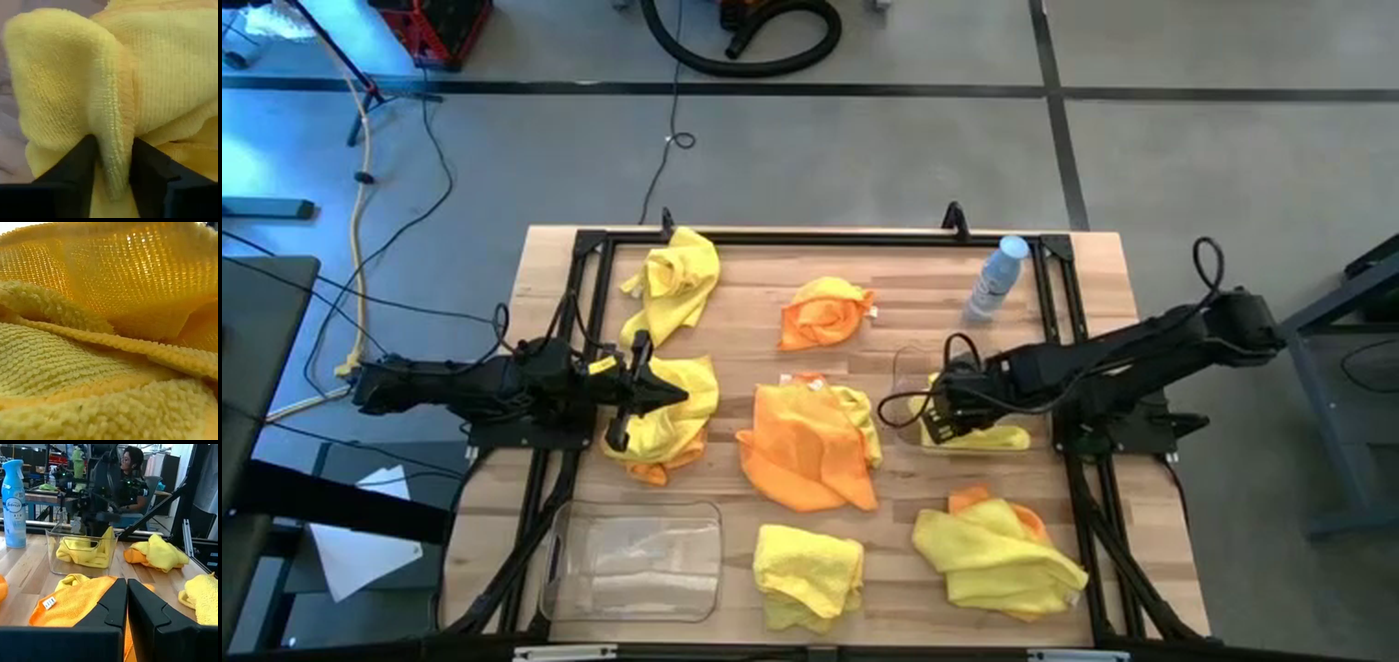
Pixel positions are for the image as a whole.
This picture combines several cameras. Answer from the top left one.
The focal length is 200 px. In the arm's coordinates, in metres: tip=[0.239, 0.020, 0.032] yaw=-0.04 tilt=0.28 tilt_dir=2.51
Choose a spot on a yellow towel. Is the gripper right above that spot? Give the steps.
Yellow towel: pixel (115, 151)
Where the gripper would land: (111, 142)
Offset right in the image ≈ 0.005 m
Offset up in the image ≈ 0.007 m, after correcting for the viewing angle (in raw pixels, the point is below the landing spot)
Image right, in the arm's axes = (cos(yaw), sin(yaw)) = (cos(-0.04), sin(-0.04)) = (0.999, -0.040)
Image up, in the arm's axes = (-sin(yaw), cos(yaw)) = (0.040, 0.999)
Move = offset right × image right + offset up × image up = 0.005 × (0.999, -0.040) + 0.007 × (0.040, 0.999) = (0.005, 0.007) m
Target = tip + move = (0.239, 0.020) + (0.005, 0.007) = (0.244, 0.027) m
Length of the move = √(0.005² + 0.007²) = 0.009 m
Lined up (within 0.02 m)? 0.009 < 0.02, so yes
